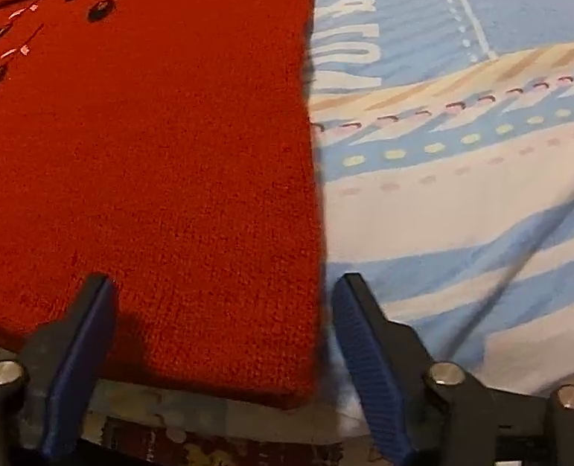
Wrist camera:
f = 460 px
<question>Need the camera-distance difference: the spot at pixel x=284, y=20 minus the spot at pixel x=209, y=132. Reply in plain English.</question>
<answer>Taking the spot at pixel x=209, y=132 as the reference, the spot at pixel x=284, y=20 is farther away by 0.044 meters.</answer>
<question>Who's closer to the camera, the spot at pixel x=555, y=409 or the sweater @ x=98, y=158? Reply in plain English.</question>
<answer>Between the spot at pixel x=555, y=409 and the sweater @ x=98, y=158, the lens is nearest to the spot at pixel x=555, y=409.</answer>
<question>I need the actual distance from the spot at pixel x=209, y=132 to the sweater @ x=98, y=158, not the on-screen one. Reply in plain English.</question>
<answer>A string stretched from the spot at pixel x=209, y=132 to the sweater @ x=98, y=158 would measure 0.045 meters.</answer>
<question>farther from camera: the spot at pixel x=149, y=20 or the spot at pixel x=94, y=461? Reply in plain English.</question>
<answer>Comparing how far the spot at pixel x=149, y=20 and the spot at pixel x=94, y=461 are from the camera, the farther is the spot at pixel x=149, y=20.</answer>
<question>Can you tell how far the spot at pixel x=469, y=151 is from the camera? Reply in plain English.</question>
<answer>From the lens, the spot at pixel x=469, y=151 is about 0.145 meters away.</answer>
<question>How far away does the spot at pixel x=234, y=374 sit from the point where this was shot? Reply in plain English.</question>
<answer>The spot at pixel x=234, y=374 appears at a camera distance of 0.110 meters.</answer>
